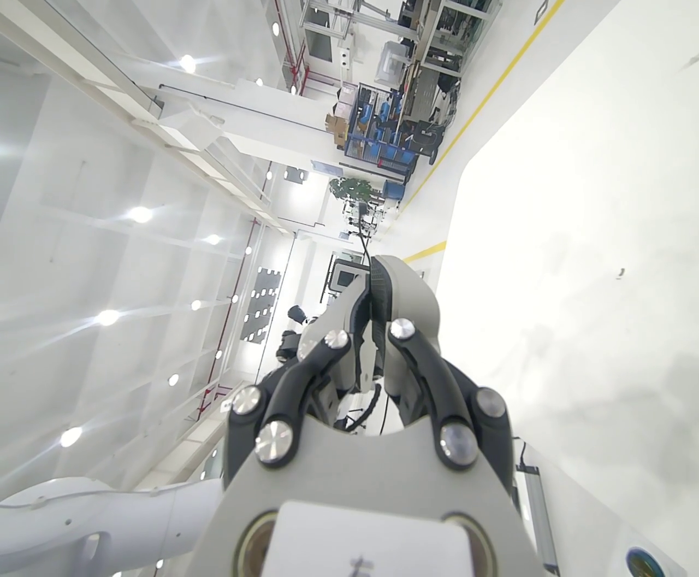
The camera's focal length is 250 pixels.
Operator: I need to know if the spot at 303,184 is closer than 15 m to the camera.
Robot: yes
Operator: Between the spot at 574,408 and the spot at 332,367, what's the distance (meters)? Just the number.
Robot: 0.3
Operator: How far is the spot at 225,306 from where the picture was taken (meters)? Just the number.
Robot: 6.9
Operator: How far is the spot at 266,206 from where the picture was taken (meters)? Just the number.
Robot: 6.8
